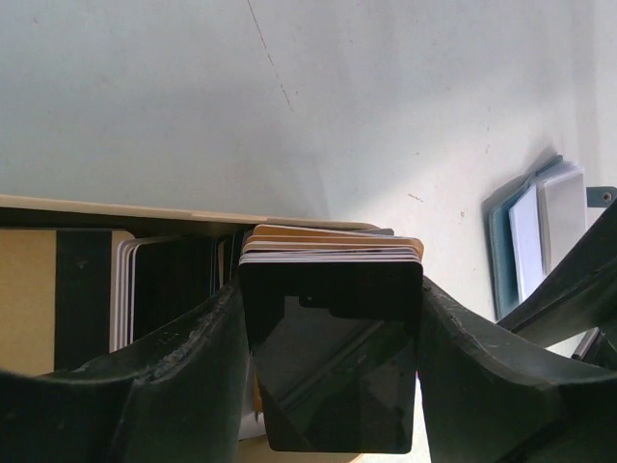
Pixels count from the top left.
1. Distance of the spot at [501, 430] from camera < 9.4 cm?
Yep
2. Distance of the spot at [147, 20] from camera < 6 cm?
Nope
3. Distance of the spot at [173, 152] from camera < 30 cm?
Yep
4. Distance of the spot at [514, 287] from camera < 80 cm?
Yep
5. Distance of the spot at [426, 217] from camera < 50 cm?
Yep
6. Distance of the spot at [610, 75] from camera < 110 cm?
Yep
